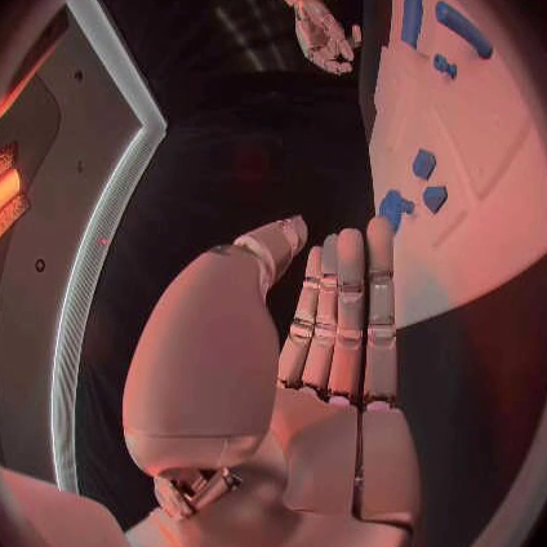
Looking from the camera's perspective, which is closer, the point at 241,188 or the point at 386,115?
the point at 386,115

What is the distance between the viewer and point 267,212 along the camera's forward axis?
37.92 inches

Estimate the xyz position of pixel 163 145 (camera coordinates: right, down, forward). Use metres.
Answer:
(-1.177, -1.140, 1.473)

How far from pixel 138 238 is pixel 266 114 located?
51.55 inches

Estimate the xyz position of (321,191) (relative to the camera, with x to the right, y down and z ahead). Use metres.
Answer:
(0.276, -0.373, 0.934)

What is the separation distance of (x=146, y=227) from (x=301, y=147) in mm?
1242

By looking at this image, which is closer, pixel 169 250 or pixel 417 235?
pixel 417 235

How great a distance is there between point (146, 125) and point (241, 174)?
1485mm

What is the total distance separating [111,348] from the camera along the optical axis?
90.3 centimetres

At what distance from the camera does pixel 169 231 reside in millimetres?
1061

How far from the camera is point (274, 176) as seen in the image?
1029mm

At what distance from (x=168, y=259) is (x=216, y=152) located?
760mm

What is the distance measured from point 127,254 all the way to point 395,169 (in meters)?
1.625

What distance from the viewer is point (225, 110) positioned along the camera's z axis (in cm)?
137.1

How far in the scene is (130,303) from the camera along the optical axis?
0.966 meters

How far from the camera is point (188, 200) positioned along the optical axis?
110.9 centimetres

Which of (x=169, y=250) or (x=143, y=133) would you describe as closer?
(x=169, y=250)

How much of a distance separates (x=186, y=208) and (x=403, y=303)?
1252 mm

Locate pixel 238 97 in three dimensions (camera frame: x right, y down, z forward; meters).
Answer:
(-0.326, -1.394, 1.369)

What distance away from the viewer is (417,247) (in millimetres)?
160

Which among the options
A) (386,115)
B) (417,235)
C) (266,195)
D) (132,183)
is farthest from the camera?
(132,183)

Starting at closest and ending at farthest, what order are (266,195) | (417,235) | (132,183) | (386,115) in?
(417,235) → (386,115) → (266,195) → (132,183)

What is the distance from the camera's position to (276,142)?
1.110 metres
